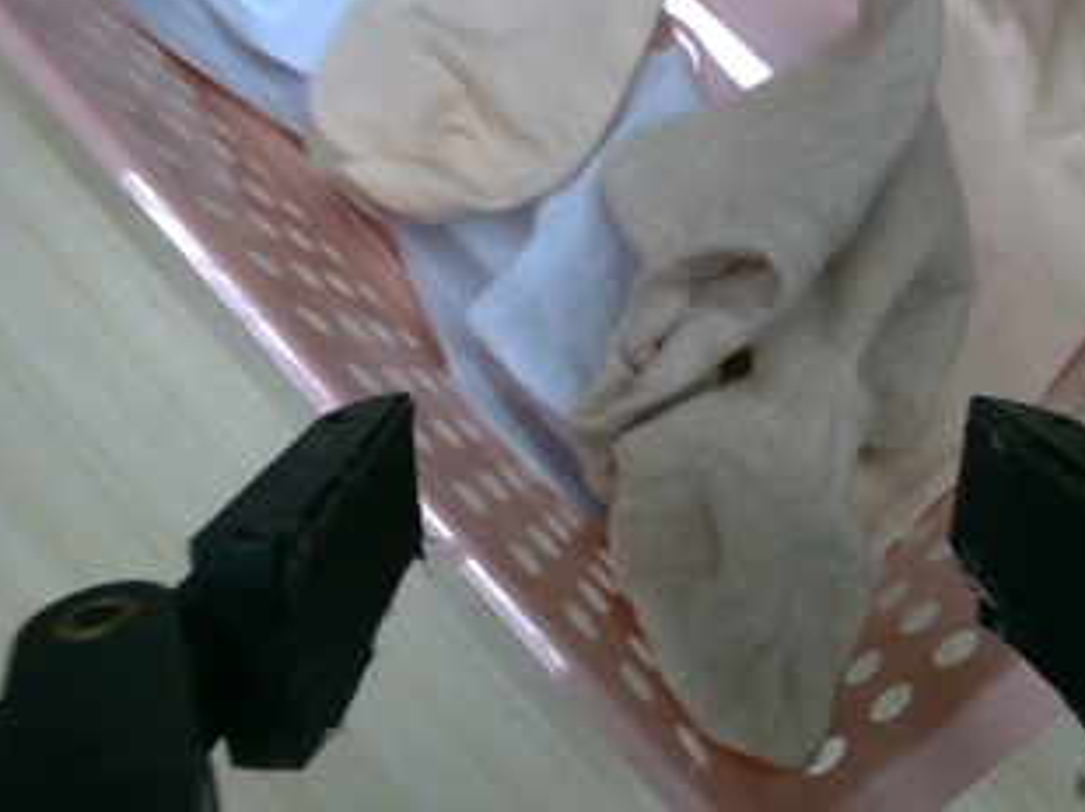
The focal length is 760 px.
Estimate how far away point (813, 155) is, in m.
0.135
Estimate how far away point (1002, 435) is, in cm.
8.4
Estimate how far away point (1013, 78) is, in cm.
19.8
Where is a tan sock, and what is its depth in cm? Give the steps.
Position in the image: (481, 61)
Edges: (313, 96), (621, 96)
Size in pixels = 621 − 313 = 308 px
Real size ≈ 8.0 cm
Distance from the camera = focal length × real size / size in pixels = 760 × 8.0 / 308 = 19.7 cm
